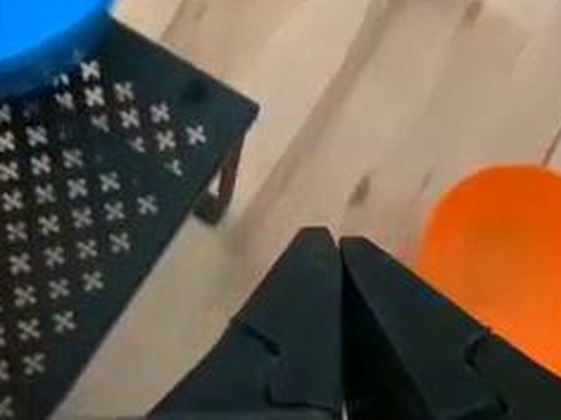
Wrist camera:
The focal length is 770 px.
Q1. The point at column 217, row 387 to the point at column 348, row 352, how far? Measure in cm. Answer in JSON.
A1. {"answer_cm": 2.8}

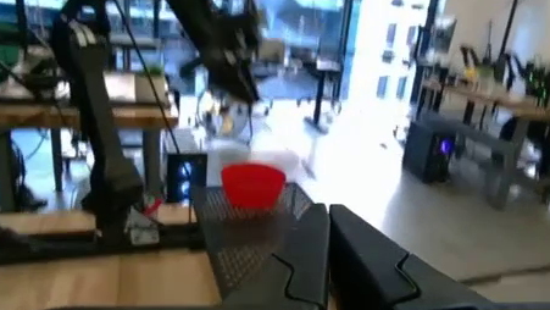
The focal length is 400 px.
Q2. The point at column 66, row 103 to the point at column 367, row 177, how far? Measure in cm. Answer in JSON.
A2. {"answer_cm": 263.8}

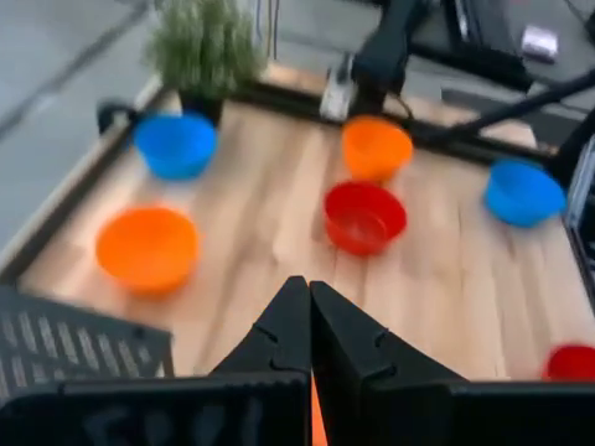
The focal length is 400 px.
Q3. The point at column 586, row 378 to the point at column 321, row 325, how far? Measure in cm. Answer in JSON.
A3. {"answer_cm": 53.7}

